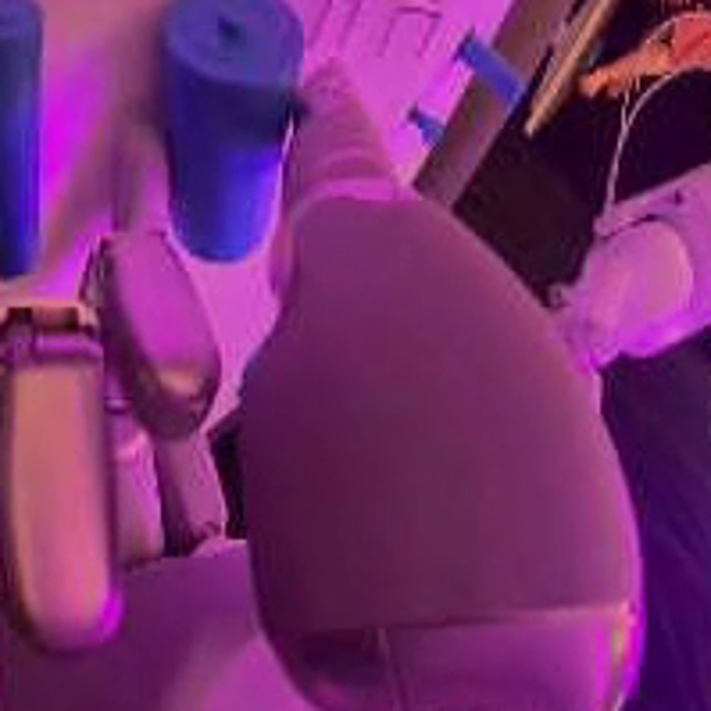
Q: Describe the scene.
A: A large rounded object with a smooth, flat face fills the middle of the view under strong pink and purple light. Blue cylinders stand at the upper left, above some rounded, elongated parts. On the right there is a dark area with a pale rounded shape and something orange near the top.
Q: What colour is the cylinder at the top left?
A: Blue
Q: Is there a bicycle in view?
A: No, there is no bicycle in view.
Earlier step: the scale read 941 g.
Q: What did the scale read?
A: The scale read 941 g.
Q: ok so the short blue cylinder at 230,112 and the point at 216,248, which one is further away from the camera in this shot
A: point at 216,248
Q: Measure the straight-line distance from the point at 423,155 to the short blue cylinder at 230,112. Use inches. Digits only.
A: 11.7
